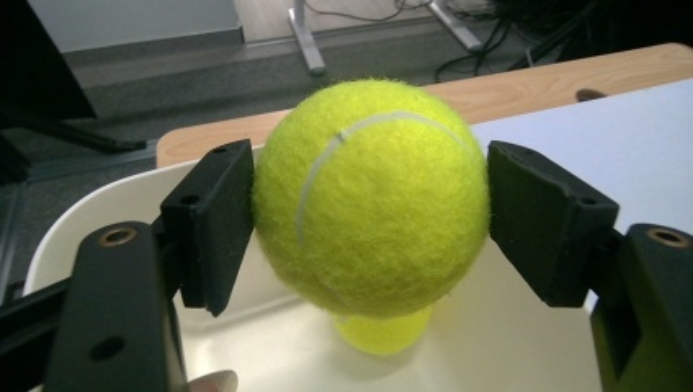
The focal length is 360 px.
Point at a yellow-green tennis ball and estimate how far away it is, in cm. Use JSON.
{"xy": [371, 187], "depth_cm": 6.7}
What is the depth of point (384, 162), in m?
0.068
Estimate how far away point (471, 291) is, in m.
0.202
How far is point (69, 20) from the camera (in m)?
1.411
